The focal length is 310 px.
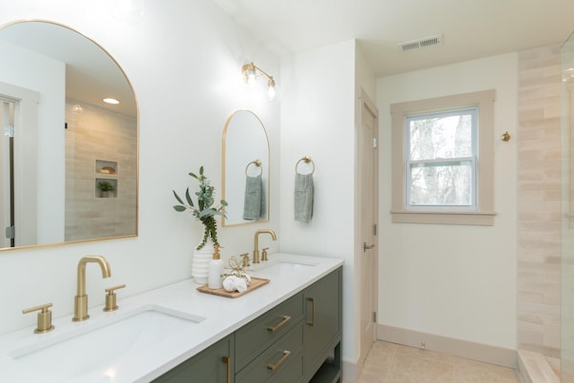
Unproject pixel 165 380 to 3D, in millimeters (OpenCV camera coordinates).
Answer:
(-328, 512, 834)

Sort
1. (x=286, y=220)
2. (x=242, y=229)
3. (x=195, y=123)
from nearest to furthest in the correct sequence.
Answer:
1. (x=195, y=123)
2. (x=242, y=229)
3. (x=286, y=220)

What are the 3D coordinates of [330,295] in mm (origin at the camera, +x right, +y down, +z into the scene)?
(284, 680, 2016)

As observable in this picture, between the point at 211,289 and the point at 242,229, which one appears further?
the point at 242,229

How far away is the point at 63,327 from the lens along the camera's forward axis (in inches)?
41.3

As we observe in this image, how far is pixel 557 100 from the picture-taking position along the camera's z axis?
7.80ft

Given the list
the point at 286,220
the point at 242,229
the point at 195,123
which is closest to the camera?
the point at 195,123

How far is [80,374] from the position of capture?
977 mm

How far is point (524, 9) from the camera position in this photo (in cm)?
194

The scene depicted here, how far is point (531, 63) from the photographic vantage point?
8.08 ft

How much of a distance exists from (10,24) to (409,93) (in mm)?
2799

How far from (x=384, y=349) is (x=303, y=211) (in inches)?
60.5

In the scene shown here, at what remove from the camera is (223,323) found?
1071 millimetres

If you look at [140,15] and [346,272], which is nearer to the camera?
[140,15]

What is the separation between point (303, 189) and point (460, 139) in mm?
1558

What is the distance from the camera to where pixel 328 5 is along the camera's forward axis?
6.30ft

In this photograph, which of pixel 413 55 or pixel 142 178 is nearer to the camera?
pixel 142 178

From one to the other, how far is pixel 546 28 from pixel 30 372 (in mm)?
3256

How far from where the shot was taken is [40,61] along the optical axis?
112cm

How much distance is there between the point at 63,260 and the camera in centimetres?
116

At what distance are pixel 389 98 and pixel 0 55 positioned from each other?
2.78 metres

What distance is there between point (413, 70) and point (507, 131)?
956 mm

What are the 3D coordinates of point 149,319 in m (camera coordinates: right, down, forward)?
(-0.55, 0.52, 1.24)
